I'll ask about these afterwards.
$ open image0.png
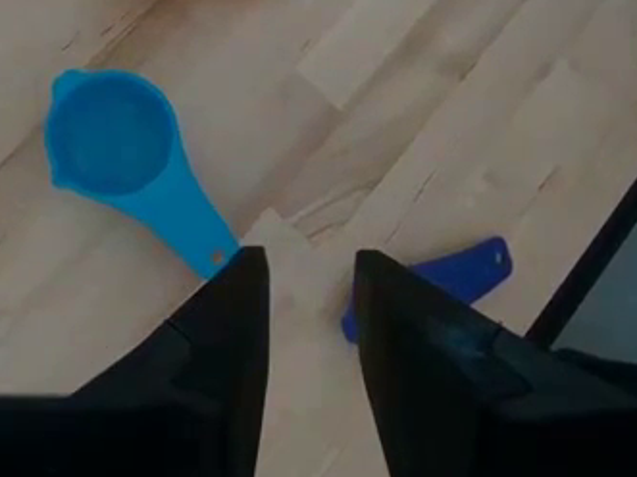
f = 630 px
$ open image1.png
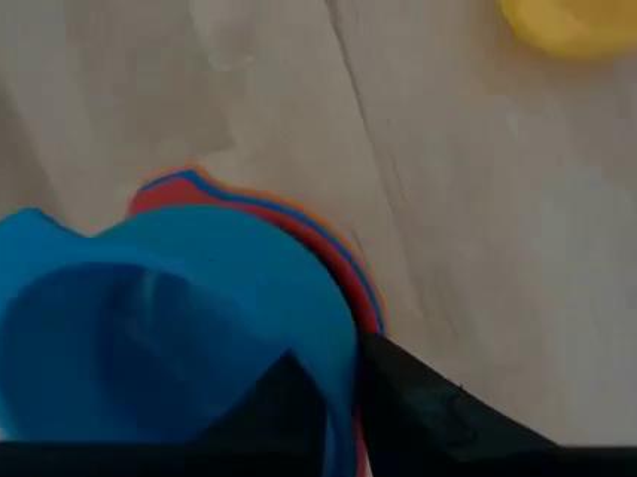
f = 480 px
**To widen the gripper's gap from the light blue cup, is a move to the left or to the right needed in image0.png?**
Right.

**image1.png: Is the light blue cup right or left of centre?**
Left.

